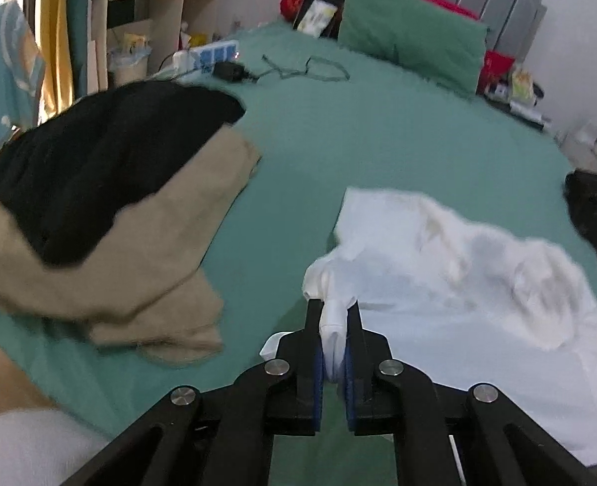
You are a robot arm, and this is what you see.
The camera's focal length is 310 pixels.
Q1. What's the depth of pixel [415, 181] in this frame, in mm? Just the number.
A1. 485

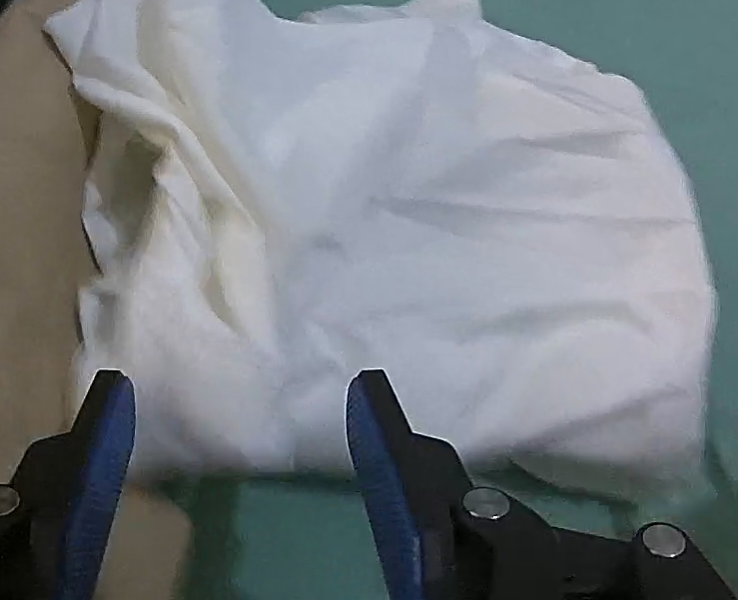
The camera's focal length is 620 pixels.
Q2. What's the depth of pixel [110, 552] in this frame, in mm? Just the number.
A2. 133

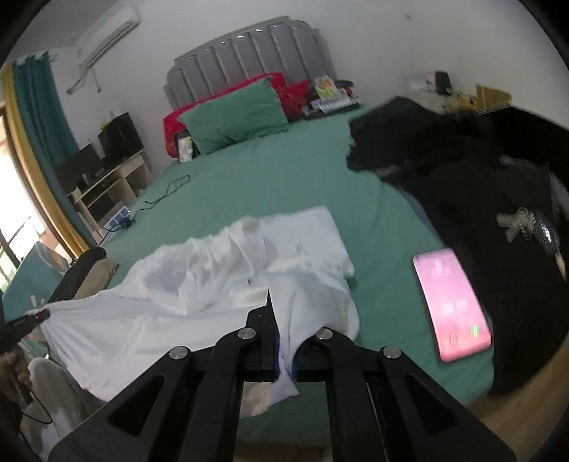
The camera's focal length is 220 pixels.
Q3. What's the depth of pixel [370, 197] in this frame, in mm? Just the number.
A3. 418

